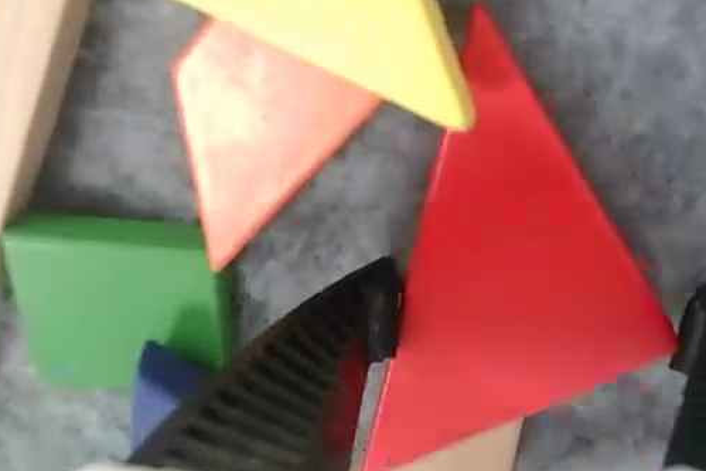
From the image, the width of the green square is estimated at 37 millimeters.
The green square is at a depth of 114 millimeters.
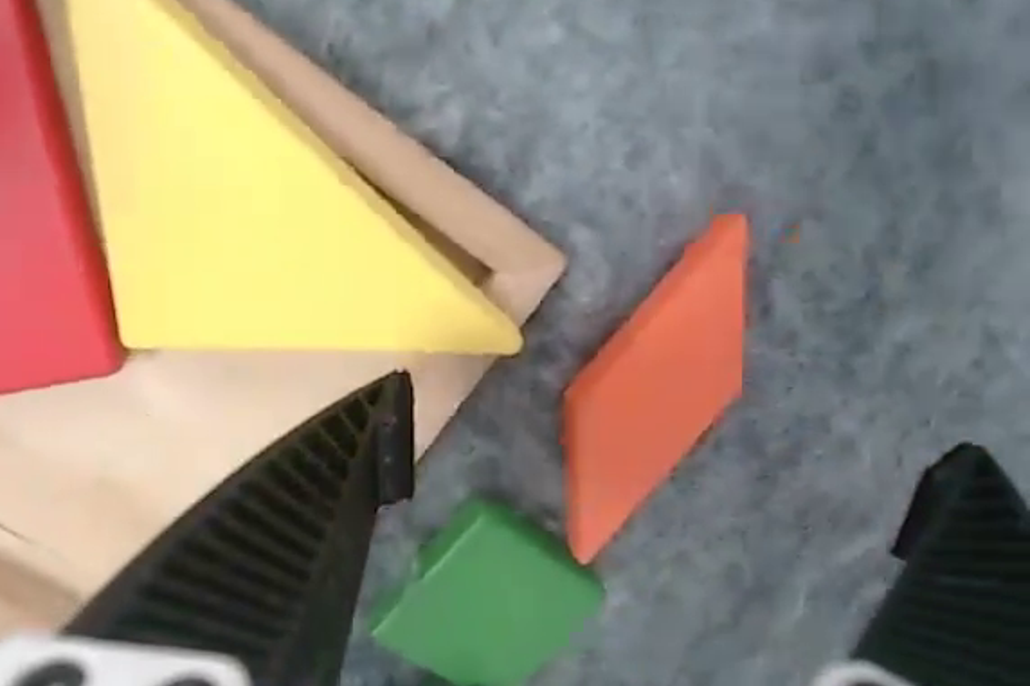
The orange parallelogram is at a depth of 157 millimeters.
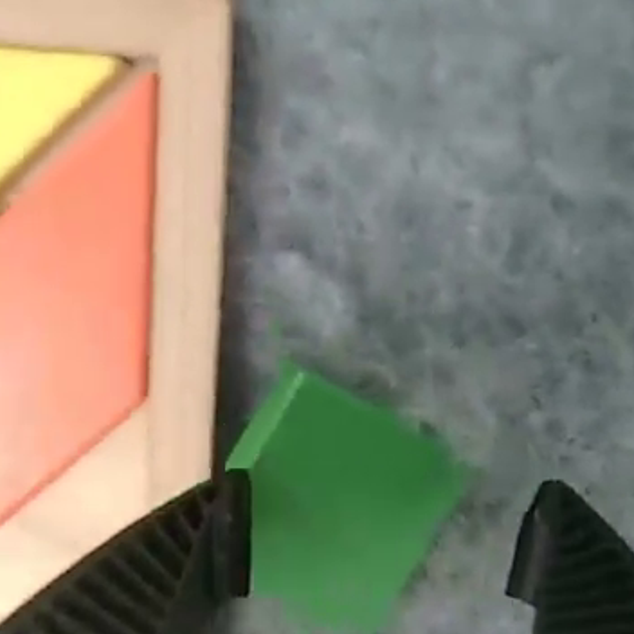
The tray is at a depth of 123 millimeters.
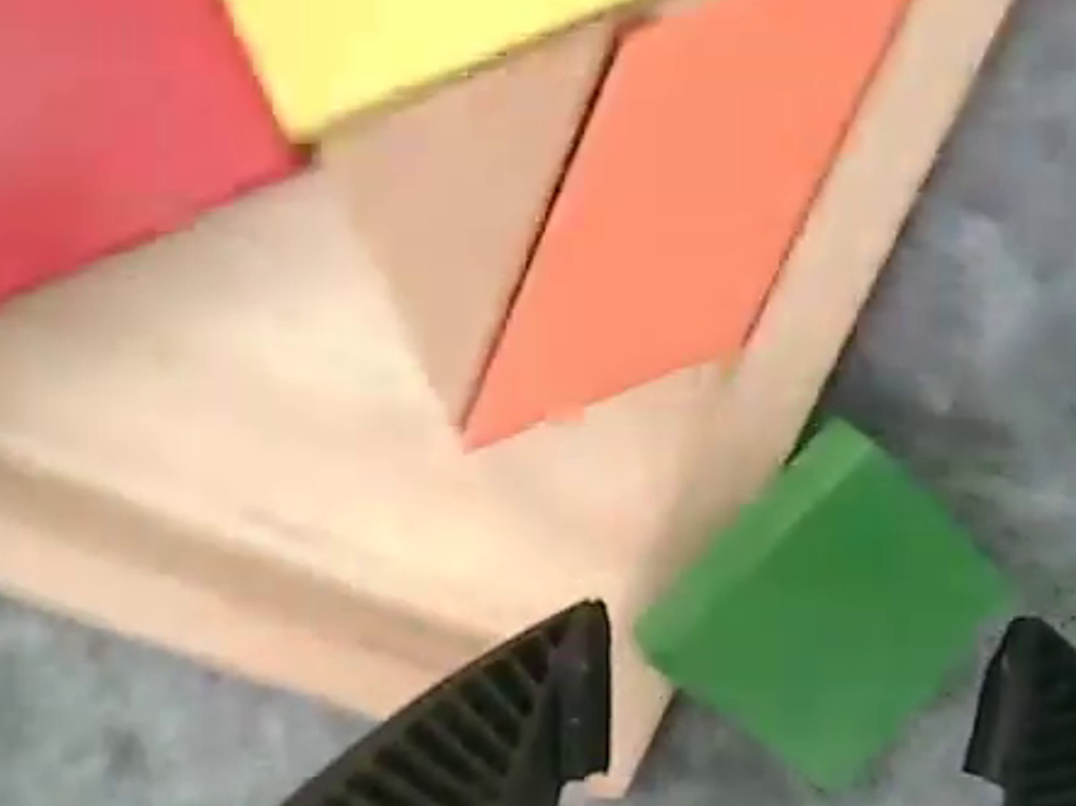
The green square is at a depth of 133 millimeters.
